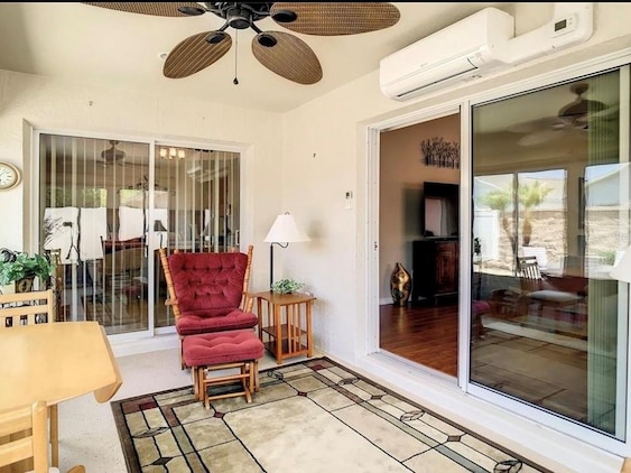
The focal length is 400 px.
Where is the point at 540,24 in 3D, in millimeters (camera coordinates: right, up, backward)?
(1273, 1201, -2275)

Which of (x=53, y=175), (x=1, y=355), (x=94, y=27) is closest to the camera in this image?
(x=1, y=355)

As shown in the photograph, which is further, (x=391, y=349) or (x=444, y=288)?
(x=444, y=288)

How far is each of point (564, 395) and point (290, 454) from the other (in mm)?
1664

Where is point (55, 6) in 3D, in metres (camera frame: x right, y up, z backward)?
(-1.55, 1.37, -2.37)

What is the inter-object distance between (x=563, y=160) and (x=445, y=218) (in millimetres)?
4083

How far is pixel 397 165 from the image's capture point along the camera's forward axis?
612 cm

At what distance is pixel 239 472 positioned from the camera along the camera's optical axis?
6.76ft

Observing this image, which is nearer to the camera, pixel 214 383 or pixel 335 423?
pixel 335 423

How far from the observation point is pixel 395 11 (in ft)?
5.83

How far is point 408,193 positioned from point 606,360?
14.1 ft

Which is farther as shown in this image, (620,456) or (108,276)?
(108,276)

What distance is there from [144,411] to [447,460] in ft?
6.42

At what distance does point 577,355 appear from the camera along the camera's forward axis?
7.67 feet

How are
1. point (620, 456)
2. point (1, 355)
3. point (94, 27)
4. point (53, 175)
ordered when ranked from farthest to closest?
point (53, 175)
point (94, 27)
point (620, 456)
point (1, 355)

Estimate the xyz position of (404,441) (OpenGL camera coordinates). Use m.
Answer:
(0.52, -1.20, -2.36)

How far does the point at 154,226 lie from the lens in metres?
4.21

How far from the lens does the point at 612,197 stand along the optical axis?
217 cm

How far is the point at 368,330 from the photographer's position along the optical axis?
3.77 meters

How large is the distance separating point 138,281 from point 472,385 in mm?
3320

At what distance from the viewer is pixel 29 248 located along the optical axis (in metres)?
3.60

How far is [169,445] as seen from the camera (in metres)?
2.30

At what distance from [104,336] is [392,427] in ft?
5.81
